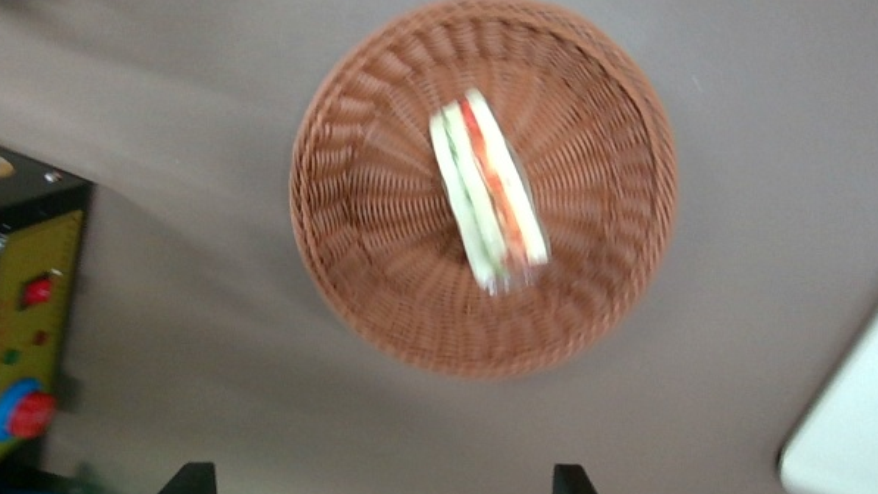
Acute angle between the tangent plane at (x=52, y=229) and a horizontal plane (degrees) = 88
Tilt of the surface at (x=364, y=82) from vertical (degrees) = 38
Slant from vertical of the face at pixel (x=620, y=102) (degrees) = 31
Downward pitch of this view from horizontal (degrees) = 74
